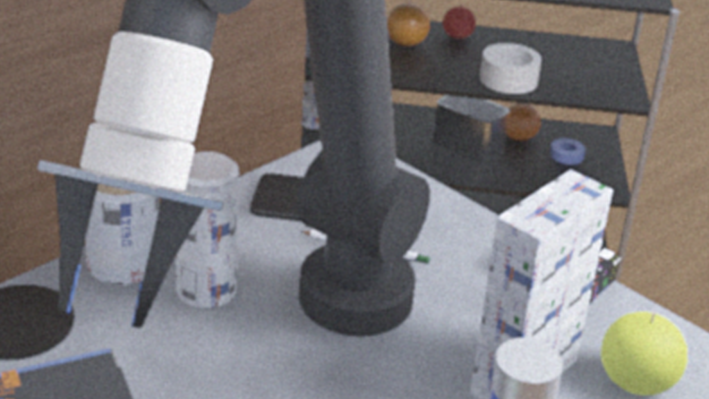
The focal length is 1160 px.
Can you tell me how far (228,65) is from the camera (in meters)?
1.239

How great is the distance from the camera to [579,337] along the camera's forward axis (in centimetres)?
98.3

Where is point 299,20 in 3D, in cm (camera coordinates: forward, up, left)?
(129.0, 20.0, 6.1)

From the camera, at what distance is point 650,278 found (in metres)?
2.633

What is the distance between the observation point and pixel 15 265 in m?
1.147

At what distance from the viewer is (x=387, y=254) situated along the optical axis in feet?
3.166

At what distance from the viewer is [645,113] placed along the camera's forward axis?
80.35 inches

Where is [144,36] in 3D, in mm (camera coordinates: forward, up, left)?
(709, 100, 130)

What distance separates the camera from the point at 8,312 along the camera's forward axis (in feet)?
3.273

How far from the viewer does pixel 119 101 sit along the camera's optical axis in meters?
0.710

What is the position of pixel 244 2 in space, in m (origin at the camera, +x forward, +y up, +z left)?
(0.742, 0.127, 0.071)

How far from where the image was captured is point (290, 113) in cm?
135.0
